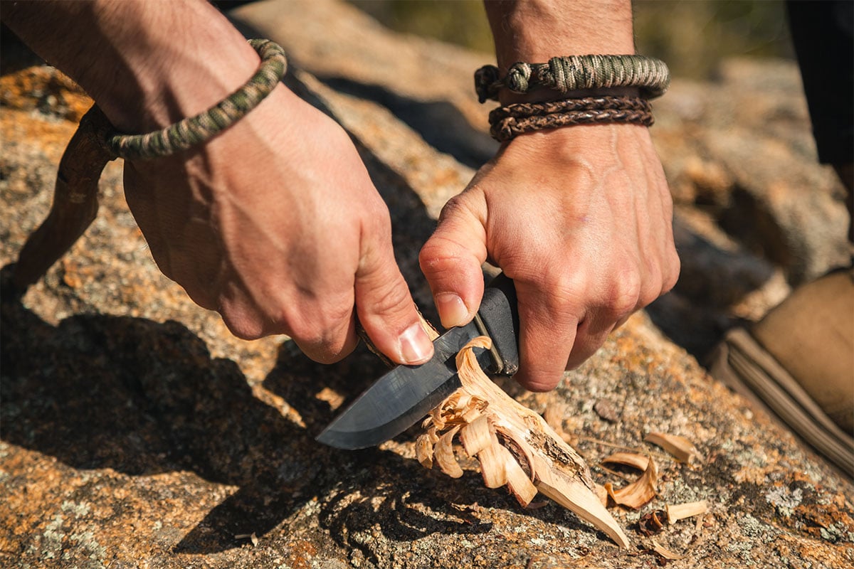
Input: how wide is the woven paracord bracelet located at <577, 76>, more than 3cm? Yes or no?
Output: No.
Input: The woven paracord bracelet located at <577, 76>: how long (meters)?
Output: 0.086m.
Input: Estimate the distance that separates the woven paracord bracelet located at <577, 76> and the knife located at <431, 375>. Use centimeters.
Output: 14.7cm.
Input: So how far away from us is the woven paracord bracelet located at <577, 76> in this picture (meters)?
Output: 0.406m.
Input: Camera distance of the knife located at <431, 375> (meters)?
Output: 0.372m.
